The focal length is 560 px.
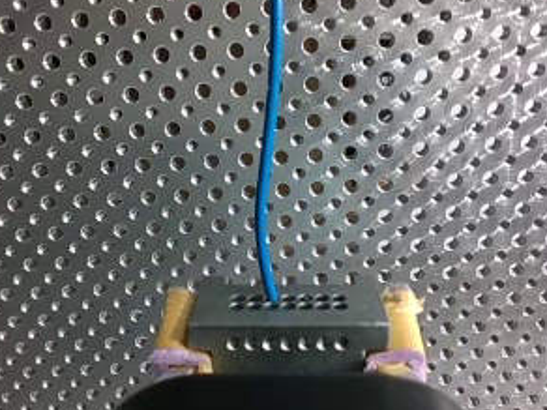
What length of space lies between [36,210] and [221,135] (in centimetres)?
12.2

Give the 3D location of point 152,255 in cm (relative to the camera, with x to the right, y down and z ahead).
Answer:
(-7.5, 3.1, 34.9)

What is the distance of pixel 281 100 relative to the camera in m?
0.31

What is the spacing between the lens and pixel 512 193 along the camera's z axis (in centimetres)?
32.7

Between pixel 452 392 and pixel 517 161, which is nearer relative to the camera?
pixel 517 161

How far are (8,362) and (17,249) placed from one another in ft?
0.28

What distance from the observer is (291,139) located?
1.049 feet

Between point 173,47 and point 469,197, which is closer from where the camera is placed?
point 173,47

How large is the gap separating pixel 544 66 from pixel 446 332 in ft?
0.56

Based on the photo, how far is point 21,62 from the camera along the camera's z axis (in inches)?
12.43

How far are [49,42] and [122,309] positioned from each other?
16.5 cm

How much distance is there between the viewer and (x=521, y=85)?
307mm

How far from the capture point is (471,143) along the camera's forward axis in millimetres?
316

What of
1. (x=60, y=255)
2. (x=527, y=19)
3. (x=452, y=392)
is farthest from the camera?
(x=452, y=392)

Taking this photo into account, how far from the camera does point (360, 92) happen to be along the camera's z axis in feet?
1.01

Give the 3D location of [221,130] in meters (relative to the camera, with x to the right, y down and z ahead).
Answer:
(-0.029, -0.042, 0.319)

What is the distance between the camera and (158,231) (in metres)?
0.35
